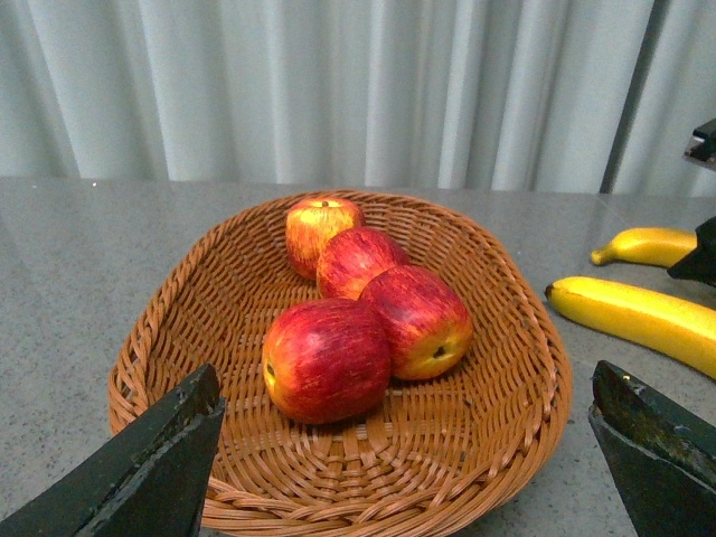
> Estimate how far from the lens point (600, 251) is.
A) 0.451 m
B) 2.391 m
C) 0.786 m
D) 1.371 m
A)
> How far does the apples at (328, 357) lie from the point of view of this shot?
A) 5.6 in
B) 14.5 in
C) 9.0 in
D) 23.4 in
C)
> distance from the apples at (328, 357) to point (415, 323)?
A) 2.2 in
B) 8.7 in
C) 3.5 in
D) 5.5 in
A)
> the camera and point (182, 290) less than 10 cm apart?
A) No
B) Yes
A)
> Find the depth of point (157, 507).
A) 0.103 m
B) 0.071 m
B)
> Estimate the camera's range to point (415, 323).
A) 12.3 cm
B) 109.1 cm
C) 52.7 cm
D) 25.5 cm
D)
